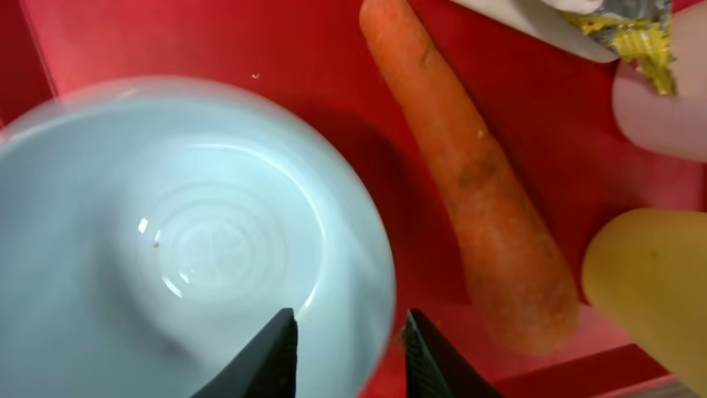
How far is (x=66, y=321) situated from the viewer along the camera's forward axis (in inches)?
4.46

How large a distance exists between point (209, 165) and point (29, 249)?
0.057 m

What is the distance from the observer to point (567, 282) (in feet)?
0.445

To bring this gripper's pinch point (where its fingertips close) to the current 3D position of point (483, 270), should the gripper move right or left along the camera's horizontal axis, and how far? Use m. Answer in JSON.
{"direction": "right", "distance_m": 0.050}

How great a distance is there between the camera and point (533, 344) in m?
0.138

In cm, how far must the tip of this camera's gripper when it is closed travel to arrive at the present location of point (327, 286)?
4.2

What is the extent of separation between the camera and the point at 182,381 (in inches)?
5.08

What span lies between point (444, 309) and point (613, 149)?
10.7cm

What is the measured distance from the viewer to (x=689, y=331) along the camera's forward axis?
0.120m

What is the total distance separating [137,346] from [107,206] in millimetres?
51

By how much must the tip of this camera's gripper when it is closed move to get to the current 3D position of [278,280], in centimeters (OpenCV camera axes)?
(-2.8, -0.3, 4.2)

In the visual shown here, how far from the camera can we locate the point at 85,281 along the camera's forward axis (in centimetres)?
11.8

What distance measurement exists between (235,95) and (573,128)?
0.145 m

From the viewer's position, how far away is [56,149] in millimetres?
105

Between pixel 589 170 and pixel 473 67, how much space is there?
0.243ft

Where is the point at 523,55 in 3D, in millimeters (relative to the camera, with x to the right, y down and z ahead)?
(71, -60, 149)

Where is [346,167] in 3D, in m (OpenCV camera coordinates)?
(-0.003, -0.013, 0.143)

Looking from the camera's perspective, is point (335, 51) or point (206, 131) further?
point (335, 51)

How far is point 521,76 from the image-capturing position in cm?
15.1

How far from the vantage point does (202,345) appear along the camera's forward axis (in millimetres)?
136

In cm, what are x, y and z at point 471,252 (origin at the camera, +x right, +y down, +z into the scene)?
(4.5, 2.0, 13.8)

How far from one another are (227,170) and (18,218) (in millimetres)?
61

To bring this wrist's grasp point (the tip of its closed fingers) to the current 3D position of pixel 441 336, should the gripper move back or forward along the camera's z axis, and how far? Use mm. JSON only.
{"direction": "back", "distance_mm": 19}

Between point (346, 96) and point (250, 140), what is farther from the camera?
point (346, 96)
